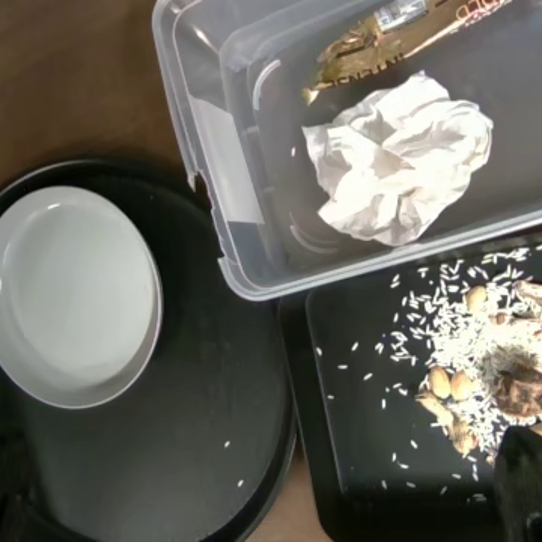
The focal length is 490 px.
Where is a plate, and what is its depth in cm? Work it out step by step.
Location: (70, 283)
Edge pixels: (70, 187), (70, 407)
Span in pixels = 407 - 187 = 220 px
Physical span ≈ 18.8 cm
Distance from the camera = focal length × physical span / span in pixels = 490 × 18.8 / 220 = 41.9 cm
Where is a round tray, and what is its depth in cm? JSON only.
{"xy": [163, 464], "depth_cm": 41.0}
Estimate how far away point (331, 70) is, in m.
0.328
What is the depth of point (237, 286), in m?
0.268
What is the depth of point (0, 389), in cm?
46.2
